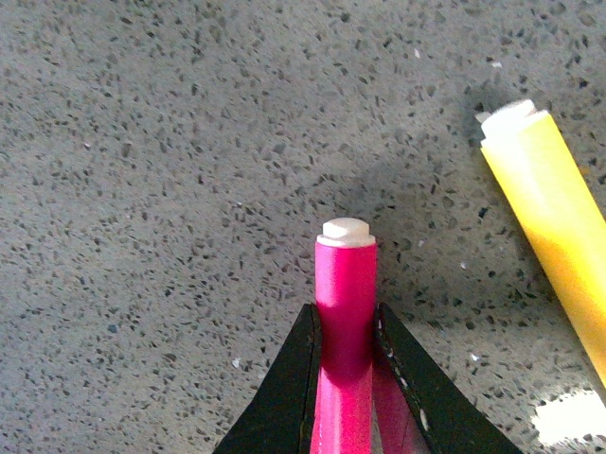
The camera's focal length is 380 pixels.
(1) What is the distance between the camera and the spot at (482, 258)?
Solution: 4 inches.
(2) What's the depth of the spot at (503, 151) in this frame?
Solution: 3 inches.
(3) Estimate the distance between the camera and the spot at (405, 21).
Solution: 4 inches.
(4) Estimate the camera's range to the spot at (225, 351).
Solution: 5 inches.
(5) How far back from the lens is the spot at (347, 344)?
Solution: 4 inches.
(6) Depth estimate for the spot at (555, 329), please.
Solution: 4 inches.
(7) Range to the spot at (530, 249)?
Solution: 4 inches.
